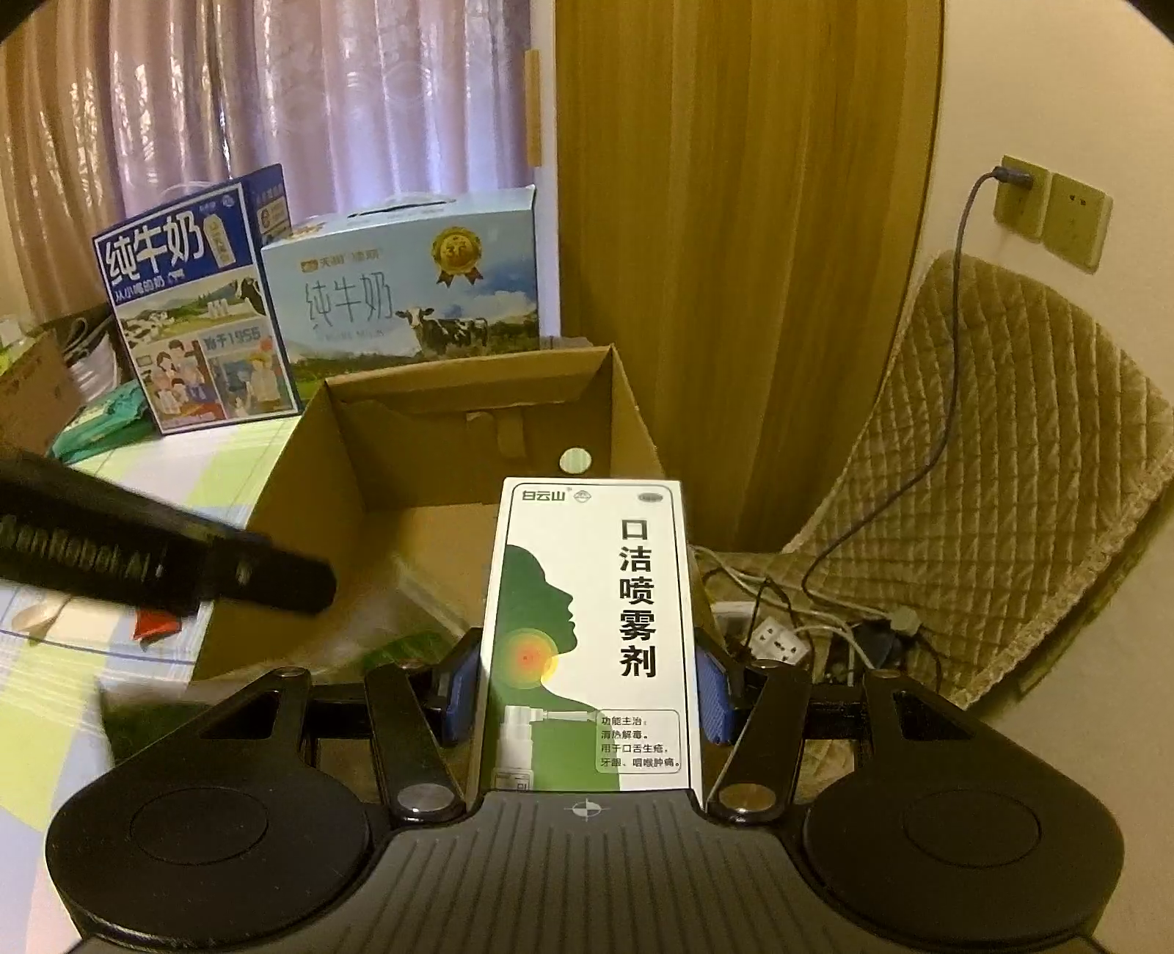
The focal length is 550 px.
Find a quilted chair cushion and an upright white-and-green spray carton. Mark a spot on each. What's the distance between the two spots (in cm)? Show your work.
Quilted chair cushion: at (990, 470), depth: about 47.7 cm
Upright white-and-green spray carton: at (587, 624), depth: about 12.8 cm
Difference across the image: about 44.3 cm
Depth difference = 47.7 - 12.8 = 34.9 cm
Distance = sqrt(difference across the image^2 + depth difference^2) = sqrt(44.3^2 + 34.9^2) = 56.4 cm
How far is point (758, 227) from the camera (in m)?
0.60
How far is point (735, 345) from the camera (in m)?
0.71
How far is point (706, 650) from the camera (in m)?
0.12
